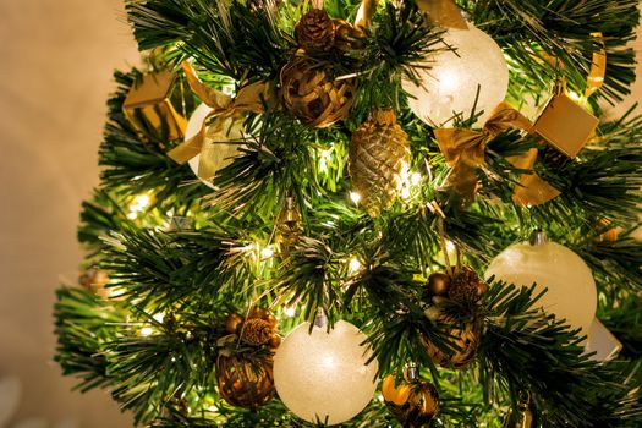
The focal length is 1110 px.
Q: What does the gold ribbon bow at (475, 157) measure across? Answer in a sentence.
A: The breadth of the gold ribbon bow at (475, 157) is about 3.2 inches.
Q: 3 inches wide hole, the pine cone ornament at (378, 160) pass or not
Return a boolean.
A: True
Q: Estimate the camera's range to the pine cone ornament at (378, 160). Answer in a sentence.
A: The z-distance from the camera to the pine cone ornament at (378, 160) is 26.0 inches.
Q: Please tell me the depth of the gold ribbon bow at (475, 157) as seen from the camera. Answer in a sentence.
A: Along the camera's viewing axis, the gold ribbon bow at (475, 157) is 25.4 inches out.
Q: Length of the pine cone ornament at (378, 160)? Answer in a sentence.
A: The longest visible dimension of the pine cone ornament at (378, 160) is 2.5 inches.
Q: What's the z-distance of the large white ball ornament at (552, 278) from the camera? Answer in a sentence.
A: The distance from the camera to the large white ball ornament at (552, 278) is 27.5 inches.
